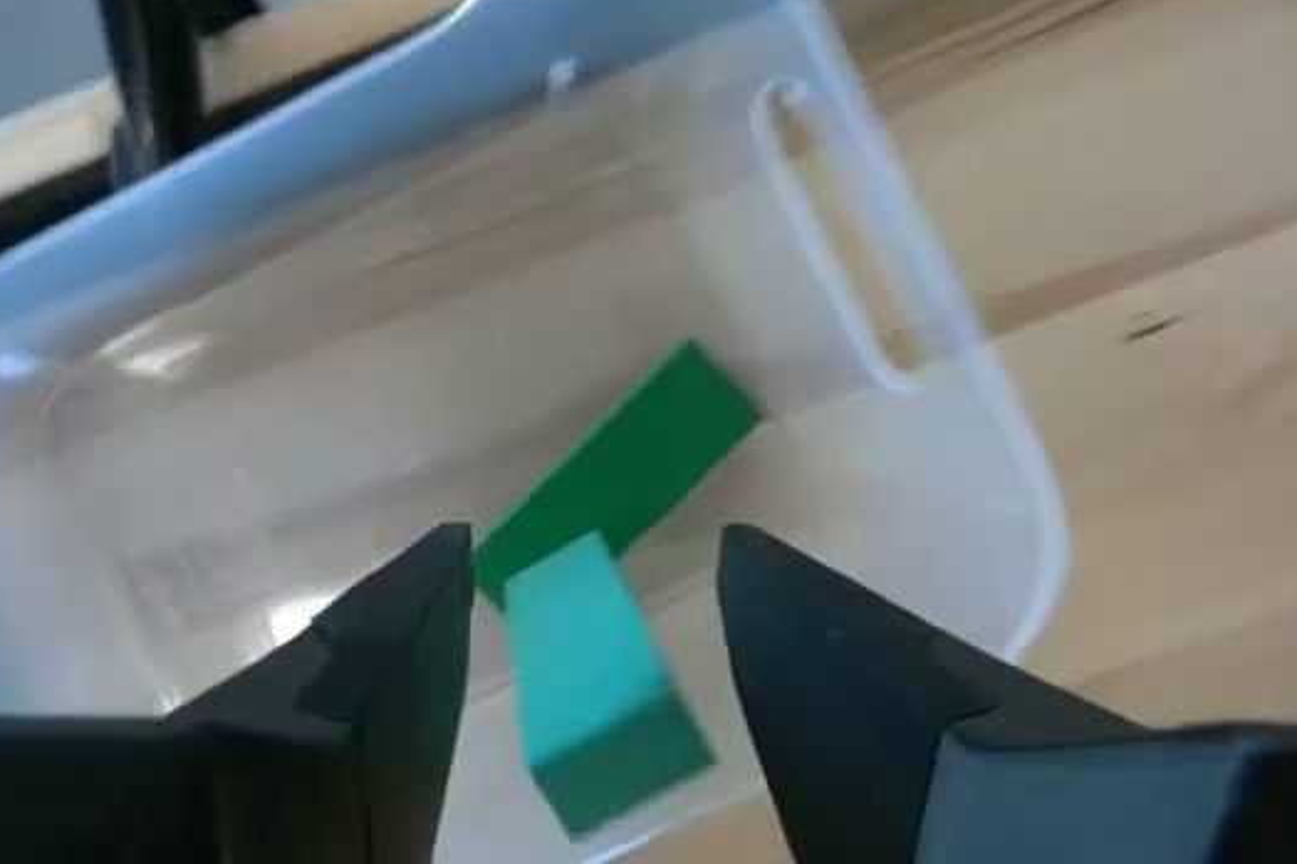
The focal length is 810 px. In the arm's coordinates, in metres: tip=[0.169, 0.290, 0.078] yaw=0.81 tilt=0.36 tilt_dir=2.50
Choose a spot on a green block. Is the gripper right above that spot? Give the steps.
Green block: pixel (681, 422)
Where the gripper would land: (595, 511)
Error right in the picture ≈ 0.020 m
Error up in the picture ≈ 0.021 m
Picture right, in the arm's axes = (cos(yaw), sin(yaw)) = (cos(0.81), sin(0.81)) = (0.689, 0.724)
Picture up, in the arm's axes = (-sin(yaw), cos(yaw)) = (-0.724, 0.689)
Move = error right * picture right + error up * picture up = 0.020 * (0.689, 0.724) + 0.021 * (-0.724, 0.689) = (-0.001, 0.029) m
New position = tip + move = (0.169, 0.290) + (-0.001, 0.029) = (0.168, 0.319) m
Distance to move = sqrt((-0.001)^2 + 0.029^2) = 0.029 m
Lined up (within 0.02 m)? 0.029 >= 0.02, so no
